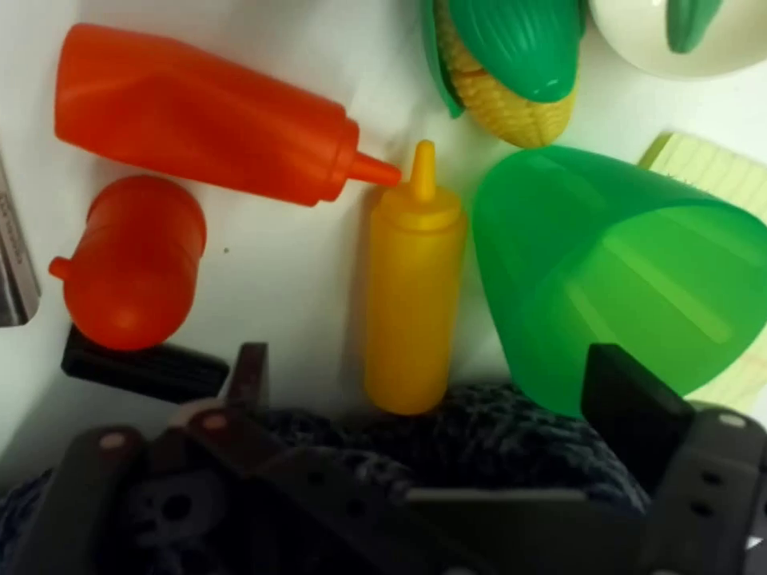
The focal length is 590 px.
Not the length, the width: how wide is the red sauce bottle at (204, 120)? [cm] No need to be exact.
4
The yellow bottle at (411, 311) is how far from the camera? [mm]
225
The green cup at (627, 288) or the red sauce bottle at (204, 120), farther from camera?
green cup
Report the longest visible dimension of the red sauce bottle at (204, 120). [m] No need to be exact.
0.10
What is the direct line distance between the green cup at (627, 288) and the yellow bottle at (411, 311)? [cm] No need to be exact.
8
